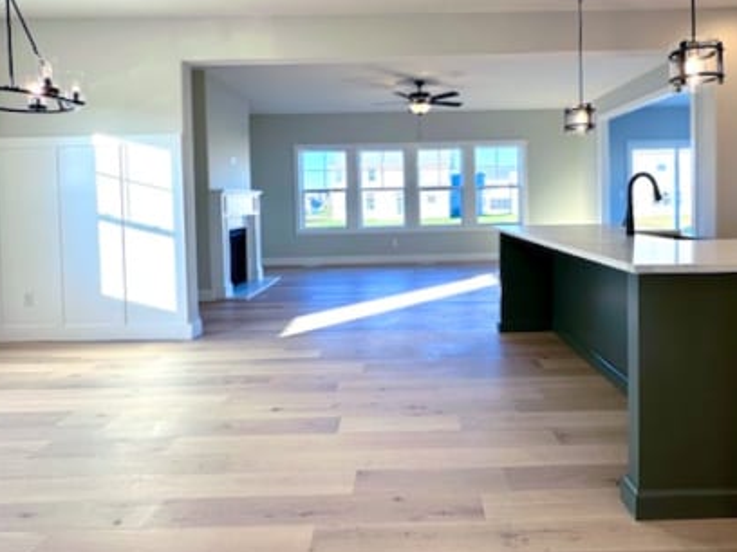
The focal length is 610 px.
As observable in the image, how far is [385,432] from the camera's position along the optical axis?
120 inches

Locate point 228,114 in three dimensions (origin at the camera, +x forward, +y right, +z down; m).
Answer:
(8.25, -1.87, -2.19)

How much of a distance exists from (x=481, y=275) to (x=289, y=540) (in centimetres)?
719

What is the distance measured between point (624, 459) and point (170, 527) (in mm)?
1835

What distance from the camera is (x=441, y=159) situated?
11.0 meters

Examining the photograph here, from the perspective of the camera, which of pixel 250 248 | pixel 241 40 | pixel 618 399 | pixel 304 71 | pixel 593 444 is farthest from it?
pixel 250 248

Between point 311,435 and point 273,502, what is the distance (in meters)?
0.67

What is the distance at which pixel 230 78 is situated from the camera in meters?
7.52

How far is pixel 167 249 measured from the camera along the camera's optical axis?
526 cm

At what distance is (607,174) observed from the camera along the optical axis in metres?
8.70

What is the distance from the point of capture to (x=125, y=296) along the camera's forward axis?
5352 mm

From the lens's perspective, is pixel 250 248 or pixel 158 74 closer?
pixel 158 74

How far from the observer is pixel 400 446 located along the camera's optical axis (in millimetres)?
2866

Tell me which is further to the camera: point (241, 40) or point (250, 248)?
point (250, 248)

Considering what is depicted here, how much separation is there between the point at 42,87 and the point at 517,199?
8939 millimetres

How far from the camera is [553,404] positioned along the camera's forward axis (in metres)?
3.33

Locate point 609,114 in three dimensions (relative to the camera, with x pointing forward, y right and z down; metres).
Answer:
(8.22, 3.38, -2.27)

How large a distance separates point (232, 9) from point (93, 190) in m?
1.91

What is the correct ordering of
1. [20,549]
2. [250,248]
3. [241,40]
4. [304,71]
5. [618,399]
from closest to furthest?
[20,549]
[618,399]
[241,40]
[304,71]
[250,248]

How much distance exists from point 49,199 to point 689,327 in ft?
16.6

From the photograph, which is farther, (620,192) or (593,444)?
(620,192)

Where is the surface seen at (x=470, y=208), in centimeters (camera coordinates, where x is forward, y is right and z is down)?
(1102, 189, -125)

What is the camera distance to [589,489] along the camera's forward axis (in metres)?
2.36
